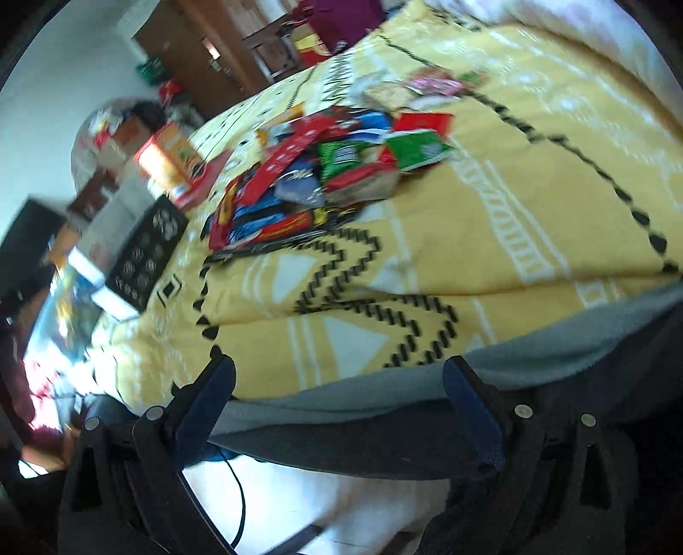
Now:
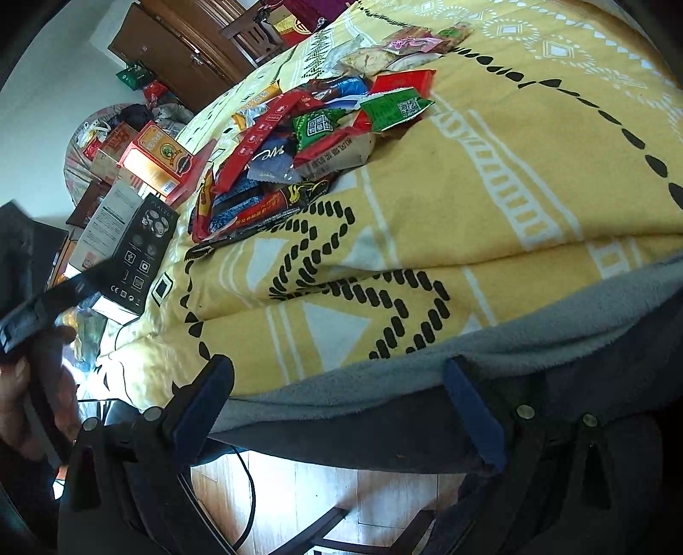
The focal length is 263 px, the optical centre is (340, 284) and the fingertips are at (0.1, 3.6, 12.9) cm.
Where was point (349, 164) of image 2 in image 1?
[375, 196]
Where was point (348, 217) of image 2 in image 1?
[375, 245]
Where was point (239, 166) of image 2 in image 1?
[266, 182]
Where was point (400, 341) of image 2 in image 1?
[411, 356]
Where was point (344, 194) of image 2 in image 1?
[371, 224]
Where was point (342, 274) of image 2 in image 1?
[365, 295]
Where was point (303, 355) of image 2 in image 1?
[321, 364]
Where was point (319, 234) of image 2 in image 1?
[348, 257]
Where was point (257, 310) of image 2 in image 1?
[277, 320]
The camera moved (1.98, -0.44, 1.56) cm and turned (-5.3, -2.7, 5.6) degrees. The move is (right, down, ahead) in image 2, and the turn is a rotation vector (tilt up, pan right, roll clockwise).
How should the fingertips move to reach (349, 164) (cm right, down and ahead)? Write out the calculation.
In image 1: (375, 196)
Lens distortion: small
Corrected for the turn = (375, 196) rotated by (5.3, 2.7, -5.6) degrees = (379, 164)
Shift in x = 379 - 349 = 30 px
Pixels from centre = 379 - 340 = 39 px
Depth = (focal length · move right - pixels from centre · move ahead) / shift = (263 · 1.98 - 39 · 1.56) / 30 = (520.74 - 60.84) / 30 = 459.9 / 30 = 15.3 cm
Right of the camera ≈ 0.6 cm
Down from the camera ≈ -7.5 cm
From the fingertips = (right, down, depth) - fingertips = (0.6, -7.5, 15.3) - (0.1, 3.6, 12.9) = (0.5, -11.1, 2.4) cm
Is that point where the fingertips would close? no
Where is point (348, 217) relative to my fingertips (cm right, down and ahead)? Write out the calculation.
In image 1: (375, 245)
Lens distortion: small
Corrected for the turn = (375, 245) rotated by (5.3, 2.7, -5.6) degrees = (383, 215)
Shift in x = 383 - 348 = 35 px
Pixels from centre = 383 - 340 = 43 px
Depth = (focal length · move right - pixels from centre · move ahead) / shift = (263 · 1.98 - 43 · 1.56) / 35 = (520.74 - 67.08) / 35 = 453.66 / 35 = 13.0 cm
Right of the camera = (x - centre x) · depth / focal length = (348 - 340) · 13.0 / 263 = 0.4 cm
Down from the camera = (y - centre y) · depth / focal length = (217 - 284) · 13.0 / 263 = -3.3 cm
From the fingertips = (right, down, depth) - fingertips = (0.4, -3.3, 13.0) - (0.1, 3.6, 12.9) = (0.3, -6.9, 0.1) cm
Is that point where the fingertips would close? no
